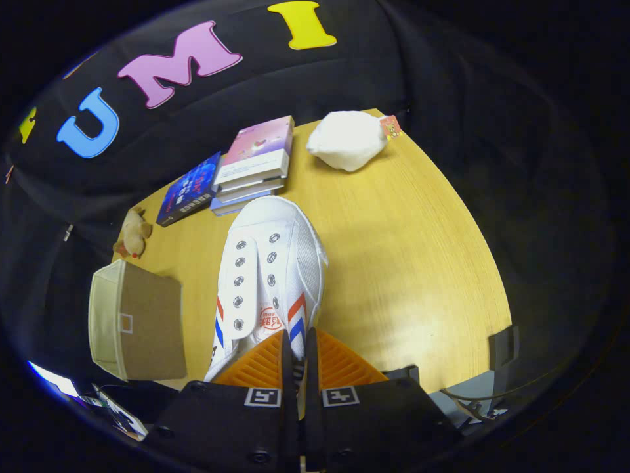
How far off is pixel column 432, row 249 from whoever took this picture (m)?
0.312 m
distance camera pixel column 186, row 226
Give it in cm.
52.9 cm
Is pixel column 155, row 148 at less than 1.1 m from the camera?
yes
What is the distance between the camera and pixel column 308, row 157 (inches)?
20.6 in
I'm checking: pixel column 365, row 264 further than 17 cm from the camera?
yes
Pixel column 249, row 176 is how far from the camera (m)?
0.406 m
